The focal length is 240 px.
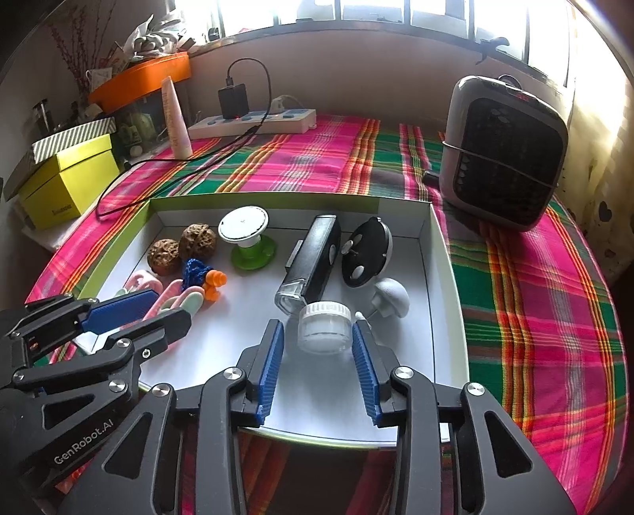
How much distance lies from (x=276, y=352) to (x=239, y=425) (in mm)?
38

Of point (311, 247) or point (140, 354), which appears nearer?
point (140, 354)

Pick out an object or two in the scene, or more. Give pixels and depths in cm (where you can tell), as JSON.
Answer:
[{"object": "plaid cloth", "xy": [534, 297]}, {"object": "small clear jar", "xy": [325, 326]}, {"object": "white mushroom-shaped knob", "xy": [390, 297], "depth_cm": 12.1}, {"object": "green-based white stand", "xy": [248, 237], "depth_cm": 14.3}, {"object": "small heater", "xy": [503, 155], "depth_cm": 13.8}, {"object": "black bike light", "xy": [312, 263], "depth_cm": 13.2}]

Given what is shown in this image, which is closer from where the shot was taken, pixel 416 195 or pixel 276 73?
pixel 416 195

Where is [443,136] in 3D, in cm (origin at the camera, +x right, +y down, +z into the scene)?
(23.4, -23.6, 35.5)

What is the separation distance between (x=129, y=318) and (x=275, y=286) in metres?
0.100

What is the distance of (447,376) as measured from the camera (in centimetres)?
9.7

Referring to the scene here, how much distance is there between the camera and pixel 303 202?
0.551 feet

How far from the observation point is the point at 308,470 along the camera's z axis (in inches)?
3.39

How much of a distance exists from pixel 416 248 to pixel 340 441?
0.138 m

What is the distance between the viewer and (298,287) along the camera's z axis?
4.84 inches

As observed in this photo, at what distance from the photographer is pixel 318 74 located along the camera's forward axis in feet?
1.297

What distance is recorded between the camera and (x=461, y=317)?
9.6cm

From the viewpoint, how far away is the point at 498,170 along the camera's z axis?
5.86 inches

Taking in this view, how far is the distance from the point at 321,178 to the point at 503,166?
0.179 meters

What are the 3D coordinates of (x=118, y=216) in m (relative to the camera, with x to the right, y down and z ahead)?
(-0.264, -0.067, 0.244)

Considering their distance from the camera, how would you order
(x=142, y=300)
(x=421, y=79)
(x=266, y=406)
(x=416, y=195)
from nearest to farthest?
(x=266, y=406), (x=142, y=300), (x=416, y=195), (x=421, y=79)

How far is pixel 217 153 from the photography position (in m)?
0.325
